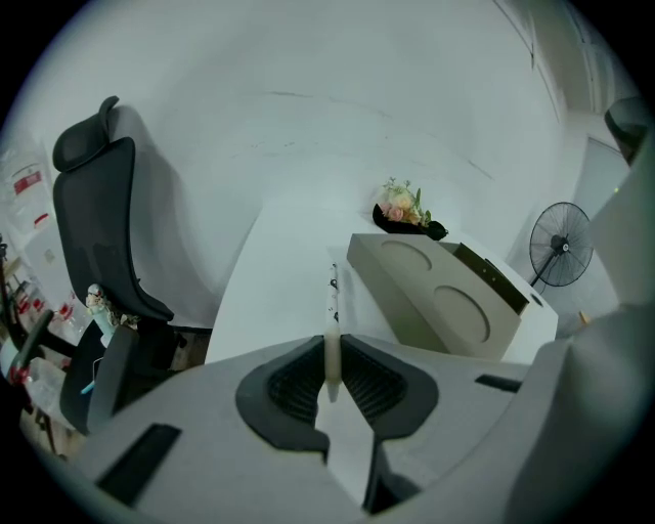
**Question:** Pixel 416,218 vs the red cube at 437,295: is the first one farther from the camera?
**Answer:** I can't tell, because I don't see any red cube.

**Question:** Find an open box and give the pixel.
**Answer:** 440,302

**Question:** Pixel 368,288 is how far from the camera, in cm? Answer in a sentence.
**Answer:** Pixel 368,288 sits about 21.5 cm away.

